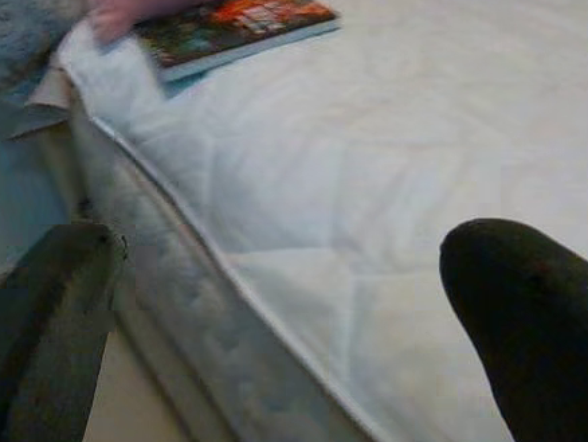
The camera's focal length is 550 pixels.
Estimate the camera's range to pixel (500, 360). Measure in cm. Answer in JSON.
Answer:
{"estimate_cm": 9.2}
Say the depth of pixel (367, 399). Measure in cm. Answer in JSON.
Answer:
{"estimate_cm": 32.5}
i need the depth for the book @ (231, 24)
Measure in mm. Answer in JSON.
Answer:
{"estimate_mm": 586}
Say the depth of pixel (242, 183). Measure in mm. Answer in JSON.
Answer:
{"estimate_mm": 435}
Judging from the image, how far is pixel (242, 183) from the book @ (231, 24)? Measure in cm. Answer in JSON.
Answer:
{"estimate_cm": 24.1}
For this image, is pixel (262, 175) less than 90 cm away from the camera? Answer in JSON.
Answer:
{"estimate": true}
